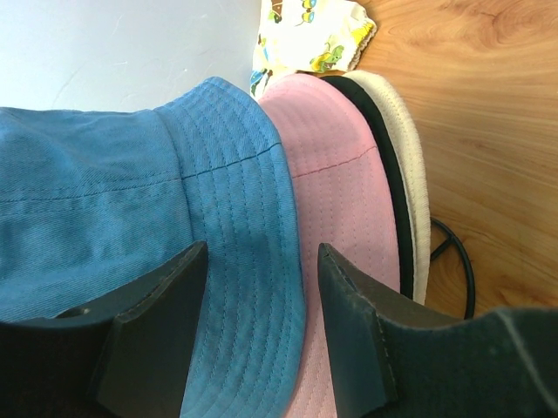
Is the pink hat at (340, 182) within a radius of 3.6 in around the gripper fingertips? yes
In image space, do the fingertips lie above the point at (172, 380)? yes
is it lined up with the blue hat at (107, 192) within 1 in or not no
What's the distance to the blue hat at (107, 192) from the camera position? roughly 5.7 in
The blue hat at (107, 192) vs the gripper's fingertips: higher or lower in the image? higher
